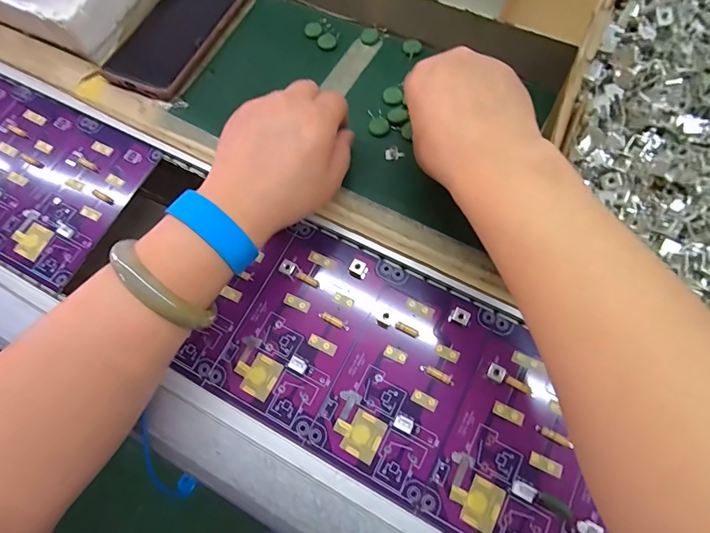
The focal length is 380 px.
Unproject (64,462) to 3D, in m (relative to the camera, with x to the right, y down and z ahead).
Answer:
(-0.146, 0.099, 0.193)

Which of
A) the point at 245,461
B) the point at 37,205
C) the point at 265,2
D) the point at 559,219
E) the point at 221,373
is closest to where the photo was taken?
the point at 559,219

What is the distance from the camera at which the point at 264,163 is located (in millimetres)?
226

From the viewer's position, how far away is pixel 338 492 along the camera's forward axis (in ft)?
0.794

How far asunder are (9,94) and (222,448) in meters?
0.413

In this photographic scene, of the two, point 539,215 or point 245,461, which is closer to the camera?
point 539,215

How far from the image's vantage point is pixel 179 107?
34.0 cm

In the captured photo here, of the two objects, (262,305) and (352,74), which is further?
(352,74)

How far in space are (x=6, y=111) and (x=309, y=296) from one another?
0.359 m

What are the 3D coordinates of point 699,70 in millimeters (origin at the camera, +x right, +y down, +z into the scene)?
(228, -130, 255)

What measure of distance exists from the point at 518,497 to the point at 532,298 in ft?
0.496

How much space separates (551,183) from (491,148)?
0.035 meters

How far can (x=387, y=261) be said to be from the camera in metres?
0.301

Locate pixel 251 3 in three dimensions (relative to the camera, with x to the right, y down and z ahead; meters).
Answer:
(-0.105, -0.268, 0.391)

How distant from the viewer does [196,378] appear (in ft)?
0.909

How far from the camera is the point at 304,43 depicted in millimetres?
371

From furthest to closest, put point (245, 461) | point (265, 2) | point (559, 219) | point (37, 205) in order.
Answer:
point (265, 2) → point (37, 205) → point (245, 461) → point (559, 219)

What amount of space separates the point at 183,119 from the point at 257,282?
163 millimetres

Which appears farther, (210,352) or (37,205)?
(37,205)

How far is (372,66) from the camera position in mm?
355

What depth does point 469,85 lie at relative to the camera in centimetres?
21.4

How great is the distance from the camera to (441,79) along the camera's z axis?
8.72 inches

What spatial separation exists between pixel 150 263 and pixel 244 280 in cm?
9.5
